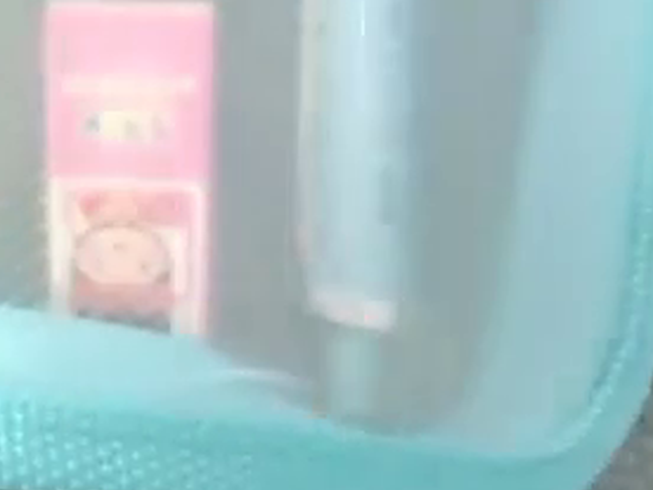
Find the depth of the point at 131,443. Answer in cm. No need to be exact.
I'd estimate 11 centimeters.
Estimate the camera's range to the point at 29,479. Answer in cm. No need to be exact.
It's about 11 centimeters away.
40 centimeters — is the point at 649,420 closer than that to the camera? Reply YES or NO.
YES
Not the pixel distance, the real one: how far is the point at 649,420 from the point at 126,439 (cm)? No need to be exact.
~13 centimeters
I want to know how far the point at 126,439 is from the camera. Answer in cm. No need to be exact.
The point at 126,439 sits about 11 centimeters away.
